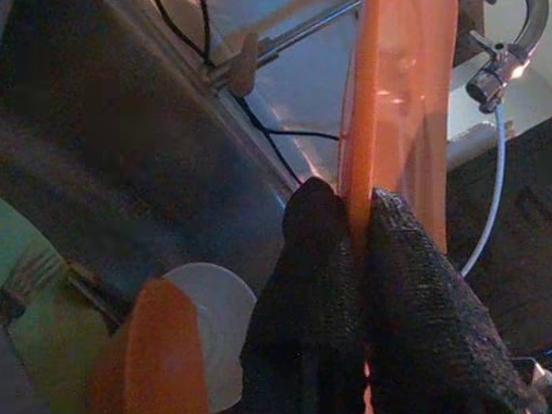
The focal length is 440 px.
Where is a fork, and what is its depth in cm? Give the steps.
Pixel: (38, 265)
Edges: (10, 272), (35, 293)
Size in the image = sqrt((35 - 10)**2 + (293 - 272)**2) = 33 px
Real size ~ 2.6 cm
Distance = focal length * real size / size in the image = 440 * 2.6 / 33 = 34.7 cm
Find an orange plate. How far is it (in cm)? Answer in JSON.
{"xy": [396, 92], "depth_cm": 18.1}
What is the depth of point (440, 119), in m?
0.219
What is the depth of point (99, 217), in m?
0.482
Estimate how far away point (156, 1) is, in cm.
45.4
